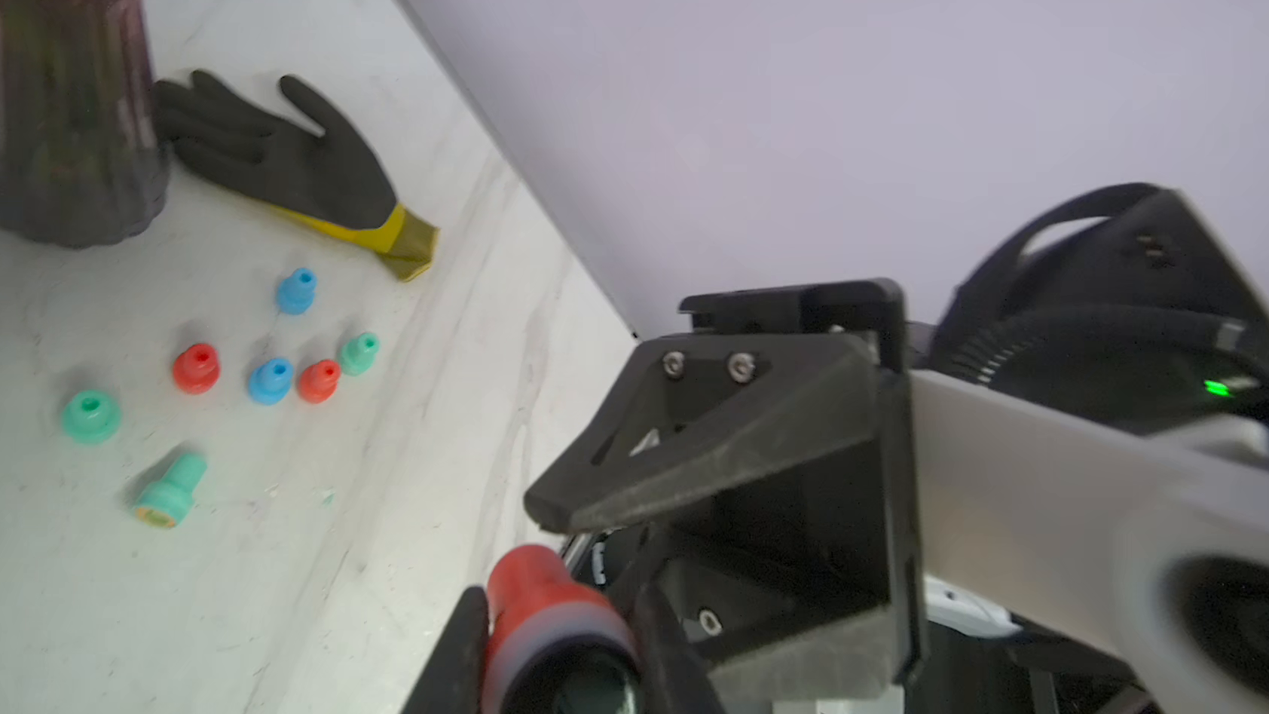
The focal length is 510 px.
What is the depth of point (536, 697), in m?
0.08
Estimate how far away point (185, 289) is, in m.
0.37
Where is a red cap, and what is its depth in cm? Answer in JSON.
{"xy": [198, 367], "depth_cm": 32.6}
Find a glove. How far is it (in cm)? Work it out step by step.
Pixel: (319, 179)
Endpoints: (275, 208), (329, 103)
Apparent size = sqrt((329 - 275)^2 + (208 - 103)^2) = 118 px
Actual size ≈ 10.7 cm
Depth = focal length * actual size / apparent size = 510 * 10.7 / 118 = 46.2 cm
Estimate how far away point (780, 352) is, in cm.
12.2
